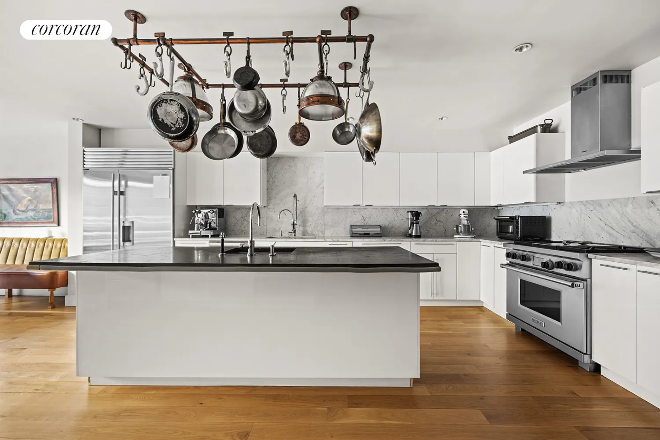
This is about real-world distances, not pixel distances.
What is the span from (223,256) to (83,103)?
2807 millimetres

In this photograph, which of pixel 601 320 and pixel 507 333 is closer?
pixel 601 320

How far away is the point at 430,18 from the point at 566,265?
2185 mm

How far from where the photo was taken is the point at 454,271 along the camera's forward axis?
202 inches

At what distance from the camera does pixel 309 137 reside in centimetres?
294

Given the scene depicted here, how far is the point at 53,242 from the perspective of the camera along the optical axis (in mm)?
5594

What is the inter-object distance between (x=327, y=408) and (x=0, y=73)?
12.6ft

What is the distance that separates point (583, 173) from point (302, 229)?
3.71 metres

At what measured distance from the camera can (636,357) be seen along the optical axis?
2.46 m

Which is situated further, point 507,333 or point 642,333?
point 507,333

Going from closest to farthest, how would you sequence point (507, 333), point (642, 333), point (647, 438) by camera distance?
point (647, 438) < point (642, 333) < point (507, 333)

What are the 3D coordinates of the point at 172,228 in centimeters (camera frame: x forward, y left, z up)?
(497, 205, -11)

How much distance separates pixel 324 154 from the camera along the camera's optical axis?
561 centimetres

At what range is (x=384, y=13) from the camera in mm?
2324

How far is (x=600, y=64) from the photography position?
3.03 metres

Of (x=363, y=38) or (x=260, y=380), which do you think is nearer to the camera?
(x=363, y=38)

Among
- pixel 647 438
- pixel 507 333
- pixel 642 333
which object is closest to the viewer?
pixel 647 438

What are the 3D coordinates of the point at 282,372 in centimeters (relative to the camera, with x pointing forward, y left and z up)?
(262, 32, -104)

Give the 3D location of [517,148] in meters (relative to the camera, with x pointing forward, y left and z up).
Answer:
(4.54, -2.23, 0.84)

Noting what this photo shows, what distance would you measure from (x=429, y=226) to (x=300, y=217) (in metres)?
2.00

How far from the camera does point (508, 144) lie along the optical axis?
16.0ft

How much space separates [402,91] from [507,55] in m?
1.01

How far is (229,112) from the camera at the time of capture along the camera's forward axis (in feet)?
8.57
